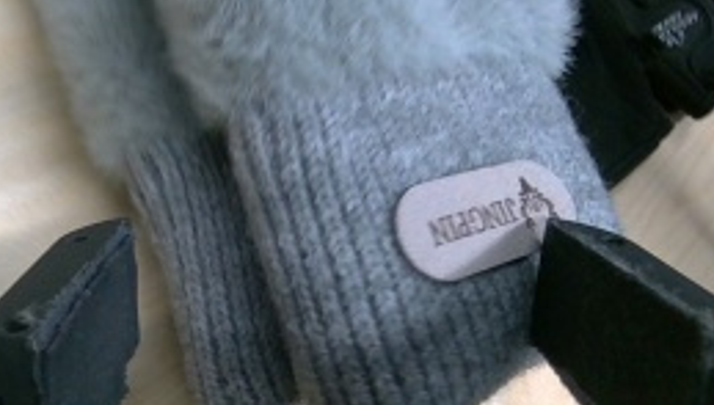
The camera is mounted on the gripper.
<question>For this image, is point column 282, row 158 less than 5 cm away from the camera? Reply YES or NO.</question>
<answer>NO</answer>
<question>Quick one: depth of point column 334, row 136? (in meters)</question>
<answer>0.112 m</answer>
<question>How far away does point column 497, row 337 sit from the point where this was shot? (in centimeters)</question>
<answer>10.7 cm</answer>
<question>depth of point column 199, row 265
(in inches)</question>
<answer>4.8 in</answer>
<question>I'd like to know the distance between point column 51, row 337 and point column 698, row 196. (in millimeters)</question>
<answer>300 mm</answer>
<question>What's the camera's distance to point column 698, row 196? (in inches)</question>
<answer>11.6 in</answer>
